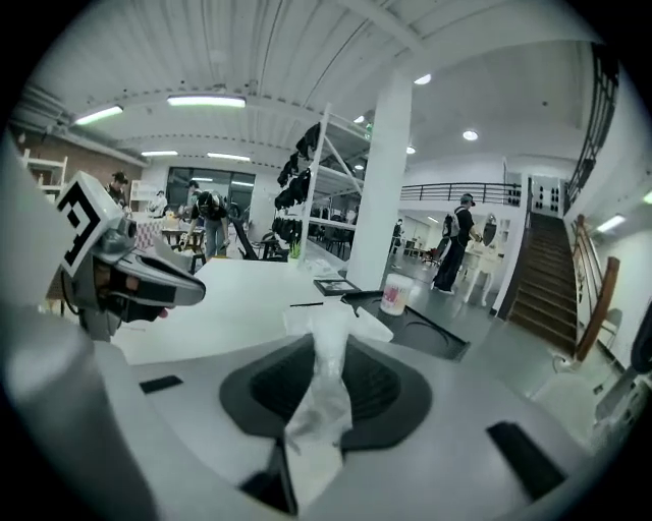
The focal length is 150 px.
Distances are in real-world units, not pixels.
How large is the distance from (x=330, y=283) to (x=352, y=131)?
138.1cm

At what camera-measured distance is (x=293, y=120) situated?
2356mm

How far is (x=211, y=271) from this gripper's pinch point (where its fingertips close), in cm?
59.7

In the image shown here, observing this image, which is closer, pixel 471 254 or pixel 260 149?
pixel 471 254

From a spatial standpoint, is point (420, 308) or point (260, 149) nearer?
point (420, 308)

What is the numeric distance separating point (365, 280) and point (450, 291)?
2.064 m

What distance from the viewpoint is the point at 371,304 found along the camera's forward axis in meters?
0.336

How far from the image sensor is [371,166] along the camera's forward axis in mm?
1148

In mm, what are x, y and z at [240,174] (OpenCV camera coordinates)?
(-3157, -3119, 4679)

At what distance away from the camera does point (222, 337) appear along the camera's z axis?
0.241 meters

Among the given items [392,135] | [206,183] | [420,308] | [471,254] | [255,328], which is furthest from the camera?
[206,183]

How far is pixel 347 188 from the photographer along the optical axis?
5.425 ft

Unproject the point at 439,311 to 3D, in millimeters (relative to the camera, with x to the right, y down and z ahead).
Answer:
(1399, 644, 1650)

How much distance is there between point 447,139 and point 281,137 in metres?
5.512

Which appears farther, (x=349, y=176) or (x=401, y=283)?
(x=349, y=176)

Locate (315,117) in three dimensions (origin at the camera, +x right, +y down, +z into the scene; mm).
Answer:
(-232, -2480, 2082)

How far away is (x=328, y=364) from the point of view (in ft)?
0.313

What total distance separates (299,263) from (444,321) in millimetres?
1739

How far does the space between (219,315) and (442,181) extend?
7.113 m

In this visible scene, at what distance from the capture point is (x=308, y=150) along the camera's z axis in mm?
1226

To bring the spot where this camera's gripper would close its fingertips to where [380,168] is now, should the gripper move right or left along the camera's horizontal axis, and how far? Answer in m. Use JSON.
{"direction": "right", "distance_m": 0.421}

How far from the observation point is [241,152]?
3790mm

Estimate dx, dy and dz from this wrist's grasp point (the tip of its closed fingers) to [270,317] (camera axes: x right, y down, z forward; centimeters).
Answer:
(-12.9, 8.1, 22.9)

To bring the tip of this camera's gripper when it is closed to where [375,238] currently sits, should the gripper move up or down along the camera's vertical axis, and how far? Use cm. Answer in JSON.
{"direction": "up", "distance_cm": 23.4}

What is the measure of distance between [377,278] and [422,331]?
108.4 centimetres

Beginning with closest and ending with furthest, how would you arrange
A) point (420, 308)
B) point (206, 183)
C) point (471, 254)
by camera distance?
point (420, 308), point (471, 254), point (206, 183)

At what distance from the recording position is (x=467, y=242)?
6.420ft
